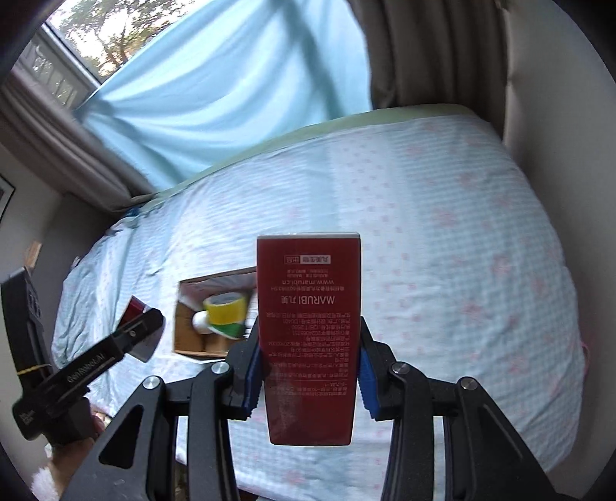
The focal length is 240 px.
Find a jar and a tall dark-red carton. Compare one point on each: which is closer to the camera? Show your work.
Jar: at (134, 308), depth: about 19.8 cm
Tall dark-red carton: at (310, 328), depth: about 8.8 cm
Compare the depths: 8.8 < 19.8
Closer: tall dark-red carton
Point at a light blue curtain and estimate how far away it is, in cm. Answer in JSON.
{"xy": [216, 84], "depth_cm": 68.9}
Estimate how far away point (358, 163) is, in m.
0.567
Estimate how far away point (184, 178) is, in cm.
112.2
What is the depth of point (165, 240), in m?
0.772
